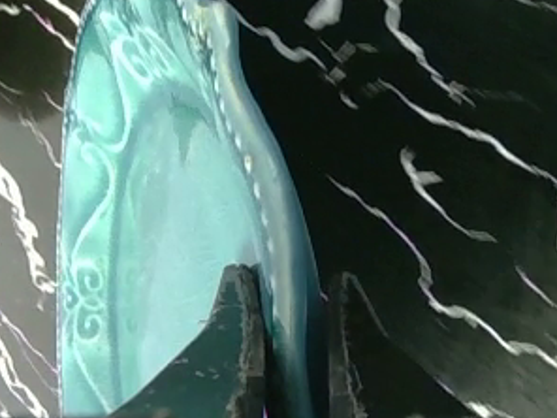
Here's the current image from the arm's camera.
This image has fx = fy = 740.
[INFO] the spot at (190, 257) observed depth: 23.0 cm
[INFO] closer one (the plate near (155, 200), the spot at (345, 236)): The spot at (345, 236)
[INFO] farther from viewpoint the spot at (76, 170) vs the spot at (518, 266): The spot at (76, 170)
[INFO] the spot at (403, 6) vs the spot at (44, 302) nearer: The spot at (403, 6)
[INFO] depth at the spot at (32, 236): 32.2 cm
